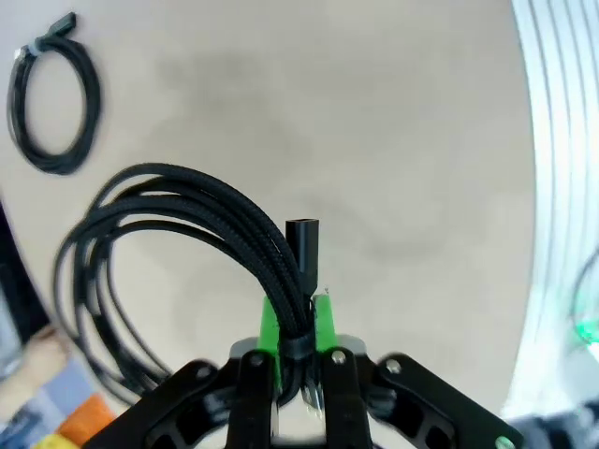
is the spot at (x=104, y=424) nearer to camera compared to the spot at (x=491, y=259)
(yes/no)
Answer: no
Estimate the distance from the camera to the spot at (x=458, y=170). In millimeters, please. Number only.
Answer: 231
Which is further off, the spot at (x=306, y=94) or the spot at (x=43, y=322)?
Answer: spot at (x=43, y=322)
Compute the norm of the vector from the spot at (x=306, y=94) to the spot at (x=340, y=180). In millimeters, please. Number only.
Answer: 69
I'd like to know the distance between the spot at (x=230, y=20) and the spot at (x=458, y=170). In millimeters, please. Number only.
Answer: 205
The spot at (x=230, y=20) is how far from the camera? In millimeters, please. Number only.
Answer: 218
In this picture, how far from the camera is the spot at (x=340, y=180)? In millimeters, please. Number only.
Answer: 252
